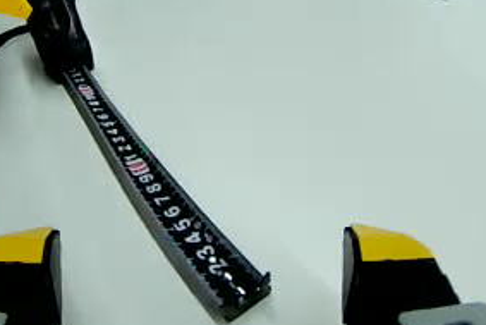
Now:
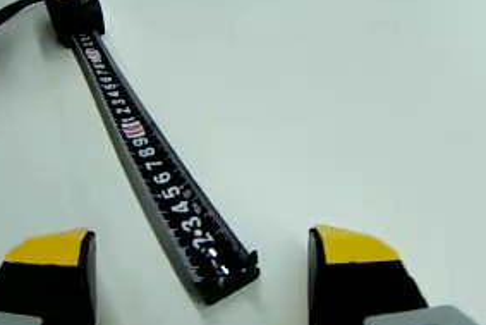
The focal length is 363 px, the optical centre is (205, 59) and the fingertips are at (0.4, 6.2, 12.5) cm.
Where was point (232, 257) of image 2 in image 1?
[246, 279]
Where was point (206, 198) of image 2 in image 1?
[216, 228]
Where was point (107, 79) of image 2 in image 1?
[104, 117]
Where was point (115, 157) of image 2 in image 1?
[123, 194]
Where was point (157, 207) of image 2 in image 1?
[172, 239]
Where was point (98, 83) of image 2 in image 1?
[96, 121]
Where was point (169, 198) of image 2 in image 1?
[181, 230]
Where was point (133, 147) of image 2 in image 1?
[139, 183]
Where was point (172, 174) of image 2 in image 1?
[181, 208]
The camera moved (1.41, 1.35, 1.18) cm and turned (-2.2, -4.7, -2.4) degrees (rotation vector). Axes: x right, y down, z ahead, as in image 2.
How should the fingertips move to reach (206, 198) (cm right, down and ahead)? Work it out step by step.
Match in image 1: (216, 228)
Lens distortion: significant, but it mostly cancels in the depth
Corrected for the turn = (216, 228) rotated by (2.2, 4.7, 2.4) degrees = (239, 213)
Disparity in x = 239 - 206 = 33 px
Pixels from centre = 239 - 205 = 34 px
Depth = (focal length × move right - pixels from centre × move ahead) / disparity = (363 × 1.41 - 34 × 1.18) / 33 = (511.83 - 40.12) / 33 = 471.71 / 33 = 14.3 cm
Right of the camera ≈ 0.1 cm
Down from the camera ≈ 5.8 cm
From the fingertips = (right, down, depth) - fingertips = (0.1, 5.8, 14.3) - (0.4, 6.2, 12.5) = (-0.3, -0.4, 1.8) cm
Would closing now pinch that exact spot? no
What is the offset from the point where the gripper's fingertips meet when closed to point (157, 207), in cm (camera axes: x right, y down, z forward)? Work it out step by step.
Match in image 1: (172, 239)
Lens distortion: significant, but it mostly cancels in the depth
Corrected for the turn = (172, 239) rotated by (2.2, 4.7, 2.4) degrees = (195, 220)
Disparity in x = 195 - 157 = 38 px
Pixels from centre = 195 - 205 = -10 px
Depth = (focal length × move right - pixels from centre × move ahead) / disparity = (363 × 1.41 - (-10) × 1.18) / 38 = (511.83 - (-11.8)) / 38 = 523.63 / 38 = 13.8 cm
Right of the camera ≈ -2.0 cm
Down from the camera ≈ 6.0 cm
From the fingertips = (right, down, depth) - fingertips = (-2.0, 6.0, 13.8) - (0.4, 6.2, 12.5) = (-2.4, -0.2, 1.3) cm
Would closing now pinch that exact spot? maybe
